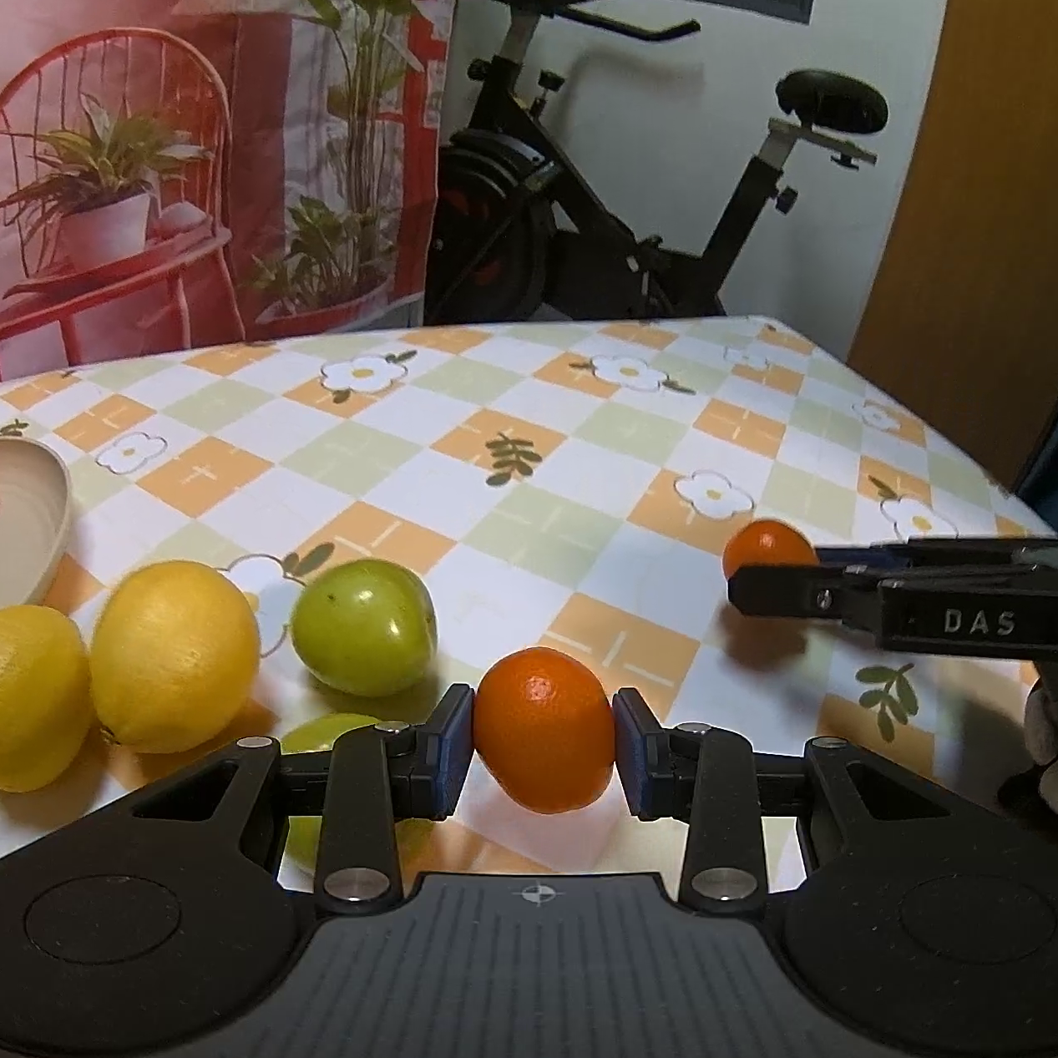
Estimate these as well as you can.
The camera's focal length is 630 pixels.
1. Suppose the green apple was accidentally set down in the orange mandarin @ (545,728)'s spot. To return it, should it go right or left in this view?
Left
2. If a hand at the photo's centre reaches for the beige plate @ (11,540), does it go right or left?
Left
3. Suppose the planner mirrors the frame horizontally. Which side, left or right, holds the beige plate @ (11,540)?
Right
